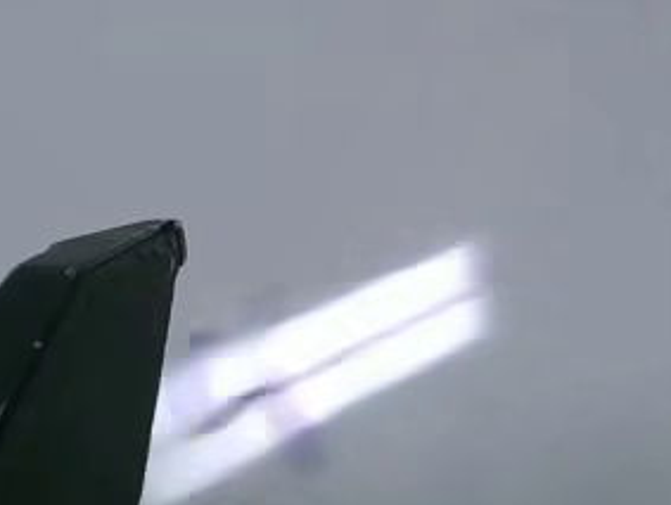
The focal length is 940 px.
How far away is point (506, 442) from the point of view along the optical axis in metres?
0.19

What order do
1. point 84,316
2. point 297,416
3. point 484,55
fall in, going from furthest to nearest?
point 484,55, point 297,416, point 84,316

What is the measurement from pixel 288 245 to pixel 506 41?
0.294ft

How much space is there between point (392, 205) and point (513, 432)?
5.4 centimetres

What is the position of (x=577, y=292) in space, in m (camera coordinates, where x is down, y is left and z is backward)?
(0.009, -0.056, -0.214)

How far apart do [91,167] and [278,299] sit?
44 millimetres

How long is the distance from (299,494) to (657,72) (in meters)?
0.16

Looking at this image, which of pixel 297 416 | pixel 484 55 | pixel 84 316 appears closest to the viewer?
pixel 84 316

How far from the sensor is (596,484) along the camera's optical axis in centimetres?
19.6

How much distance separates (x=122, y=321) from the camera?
89mm

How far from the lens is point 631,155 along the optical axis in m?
0.24

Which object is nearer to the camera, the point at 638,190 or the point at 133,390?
the point at 133,390

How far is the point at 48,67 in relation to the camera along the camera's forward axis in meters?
0.19

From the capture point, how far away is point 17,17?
19.0 centimetres

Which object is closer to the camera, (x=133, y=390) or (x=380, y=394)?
(x=133, y=390)

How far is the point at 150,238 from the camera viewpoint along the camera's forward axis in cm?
9.9

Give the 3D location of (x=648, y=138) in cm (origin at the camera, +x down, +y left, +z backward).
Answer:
(-3.1, -8.4, -24.5)

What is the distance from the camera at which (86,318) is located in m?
0.08

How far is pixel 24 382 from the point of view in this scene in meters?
0.07

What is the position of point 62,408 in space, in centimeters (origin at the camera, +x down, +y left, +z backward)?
(1.2, 2.1, -7.5)

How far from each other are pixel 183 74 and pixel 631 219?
0.374ft
